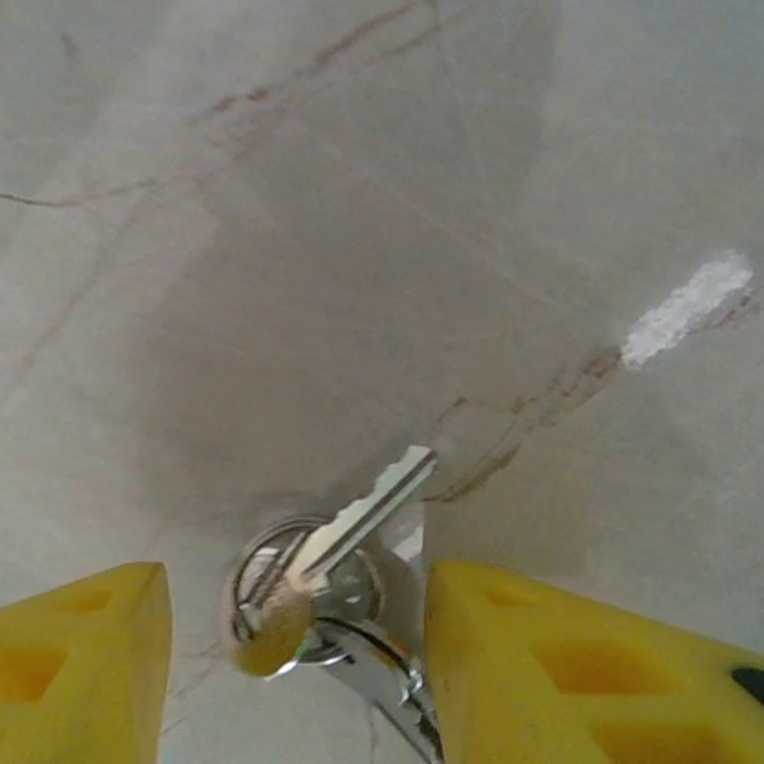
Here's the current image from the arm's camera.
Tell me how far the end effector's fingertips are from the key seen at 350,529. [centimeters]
1.3 cm

